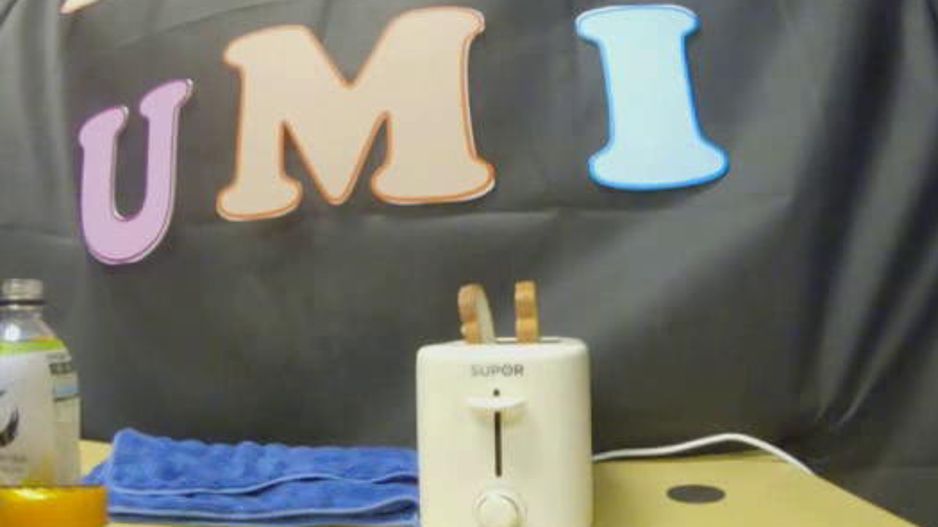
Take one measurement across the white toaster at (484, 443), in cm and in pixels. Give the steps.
True size ≈ 13.2 cm
Opposite edges: (418, 445), (590, 442)
Size in pixels = √((590 − 418)² + (445 − 442)²) = 172 px
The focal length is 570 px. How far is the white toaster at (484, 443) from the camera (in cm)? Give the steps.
Depth = focal length × true size / size in pixels = 570 × 13.2 / 172 = 43.7 cm
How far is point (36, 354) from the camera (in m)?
0.246
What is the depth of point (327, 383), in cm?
77.2
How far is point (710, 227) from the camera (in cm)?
70.5
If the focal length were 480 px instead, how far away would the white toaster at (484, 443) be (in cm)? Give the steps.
Depth = focal length × true size / size in pixels = 480 × 13.2 / 172 = 36.8 cm
